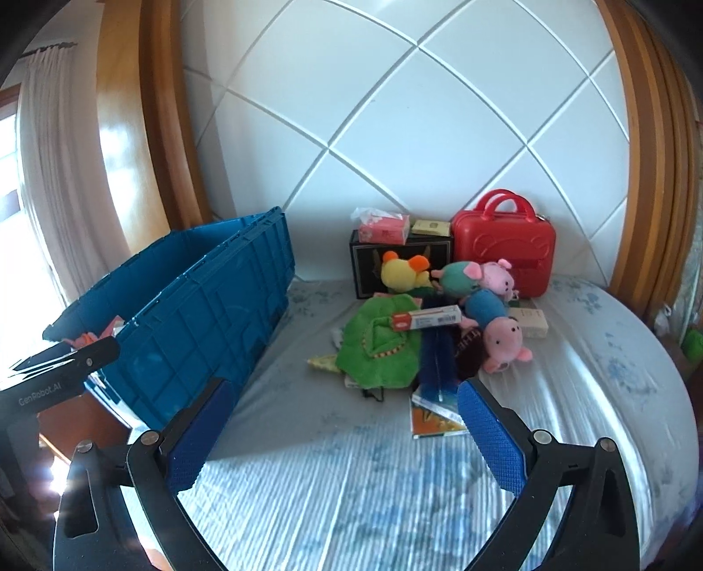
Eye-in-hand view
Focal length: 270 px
Prompt: What's the depth of the white quilted headboard near [418, 132] in this frame?
Response: roughly 0.624m

Prompt: which one is more distant the surface at [569, 276] or the surface at [314, 499]
Response: the surface at [569, 276]

Prompt: Estimate, in the real 3D scene, the distance from the blue crate near [207, 303] to the surface at [443, 213].
Response: roughly 0.670m

Prompt: Tell me the distance between the striped bedsheet near [352, 492] and the white quilted headboard near [418, 132].
Response: roughly 0.828m

Prompt: Give me the depth of the blue crate near [207, 303].
Response: roughly 0.377m

Prompt: Where along the depth axis is the surface at [132, 355], counting from the camera?
Response: roughly 0.239m

Prompt: Estimate the distance between the camera and the striped bedsheet near [352, 492].
Response: roughly 0.337m

